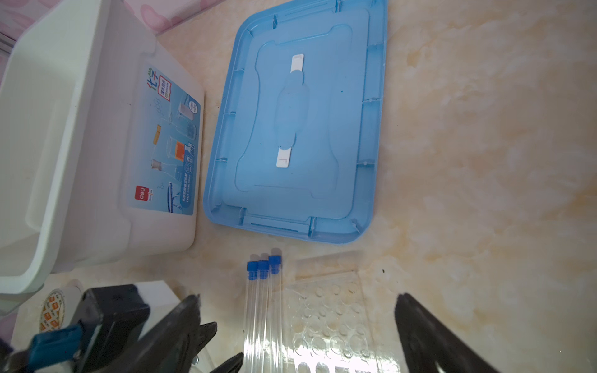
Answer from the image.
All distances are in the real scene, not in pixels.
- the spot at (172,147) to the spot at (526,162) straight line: 41 centimetres
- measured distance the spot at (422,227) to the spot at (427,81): 16 centimetres
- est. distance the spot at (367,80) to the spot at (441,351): 27 centimetres
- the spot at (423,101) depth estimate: 24 centimetres
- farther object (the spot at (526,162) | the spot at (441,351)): the spot at (526,162)
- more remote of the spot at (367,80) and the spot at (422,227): the spot at (367,80)
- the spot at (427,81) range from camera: 24 centimetres
